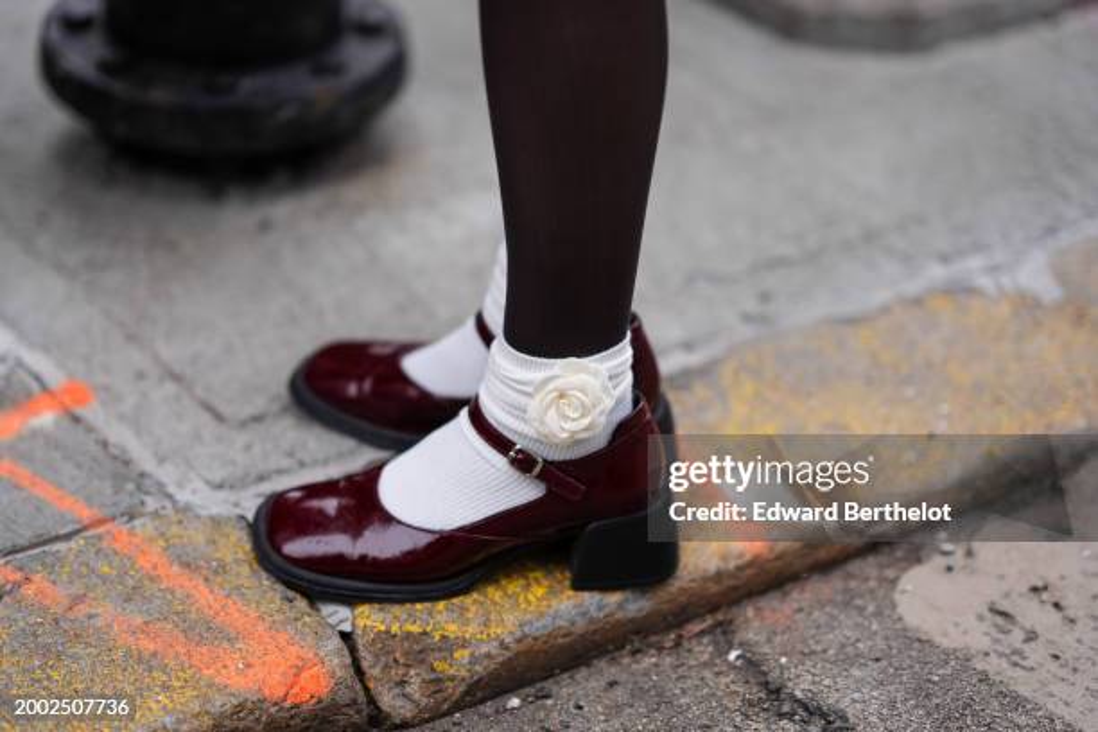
**Question:** In this picture, how far from the camera is the burgundy patent leather shoe seen at (465, 555)? Tell me briefly.
**Answer:** 132 centimetres or so.

**Question:** What depth would a depth sensor at the camera report for the burgundy shoe's mary jane strap seen at (524, 458)? Answer in a sentence.
**Answer:** The burgundy shoe's mary jane strap seen at (524, 458) sits about 128 centimetres away.

**Question:** Depth reading at the thick shoe sole seen at (589, 566)? Answer in a sentence.
**Answer:** Its depth is about 134 centimetres.

**Question:** How far into the scene is the white ribbed sock seen at (524, 418), counting from the camera? Tell me briefly.
**Answer:** Approximately 128 centimetres.

**Question:** Does the chunky block heel seen at (625, 553) or the point at (261, 356) sit farther from the camera? Tell me briefly.
**Answer:** Farther: the point at (261, 356)

